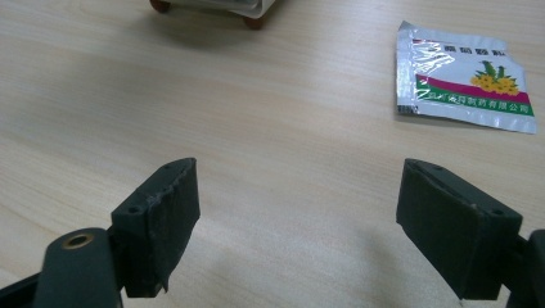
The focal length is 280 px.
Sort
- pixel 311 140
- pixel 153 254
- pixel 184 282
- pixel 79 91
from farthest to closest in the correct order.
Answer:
pixel 79 91 → pixel 311 140 → pixel 184 282 → pixel 153 254

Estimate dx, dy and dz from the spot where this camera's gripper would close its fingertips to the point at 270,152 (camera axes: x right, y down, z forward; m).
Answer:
(-0.009, -0.010, 0.034)

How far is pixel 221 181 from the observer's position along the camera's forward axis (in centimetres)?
13.8

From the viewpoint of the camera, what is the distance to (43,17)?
10.09 inches

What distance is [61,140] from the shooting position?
0.16m

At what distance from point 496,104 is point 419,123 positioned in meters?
0.04

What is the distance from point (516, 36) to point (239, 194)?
221 millimetres

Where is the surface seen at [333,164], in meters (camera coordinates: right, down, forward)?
(0.031, 0.005, 0.139)

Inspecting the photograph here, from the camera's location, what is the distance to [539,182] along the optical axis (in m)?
0.13

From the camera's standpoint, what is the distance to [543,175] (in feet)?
0.43

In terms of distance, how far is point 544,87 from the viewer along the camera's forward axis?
0.16 metres

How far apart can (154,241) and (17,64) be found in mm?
239

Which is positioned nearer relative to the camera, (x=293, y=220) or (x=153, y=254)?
(x=153, y=254)

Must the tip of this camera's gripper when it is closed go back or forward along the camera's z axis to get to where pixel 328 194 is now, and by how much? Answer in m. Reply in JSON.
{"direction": "forward", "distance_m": 0.018}

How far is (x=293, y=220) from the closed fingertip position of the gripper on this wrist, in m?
0.02

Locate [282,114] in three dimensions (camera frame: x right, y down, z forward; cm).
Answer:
(0.6, -2.3, 16.2)

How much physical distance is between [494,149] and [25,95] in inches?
11.27

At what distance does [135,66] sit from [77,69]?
4.4 centimetres

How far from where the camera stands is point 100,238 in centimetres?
6.1

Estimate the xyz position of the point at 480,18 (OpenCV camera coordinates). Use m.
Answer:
(0.158, -0.104, 0.210)

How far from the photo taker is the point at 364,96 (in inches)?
6.56

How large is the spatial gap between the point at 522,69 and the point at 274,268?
18.4cm

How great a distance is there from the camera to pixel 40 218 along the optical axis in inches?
5.18

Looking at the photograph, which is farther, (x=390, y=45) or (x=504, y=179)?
(x=390, y=45)

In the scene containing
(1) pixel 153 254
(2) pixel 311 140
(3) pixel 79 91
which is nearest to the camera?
(1) pixel 153 254

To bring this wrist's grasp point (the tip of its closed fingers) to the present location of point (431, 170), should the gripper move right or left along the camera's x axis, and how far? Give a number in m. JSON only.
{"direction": "right", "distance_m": 0.039}

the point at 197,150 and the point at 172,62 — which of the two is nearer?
the point at 197,150
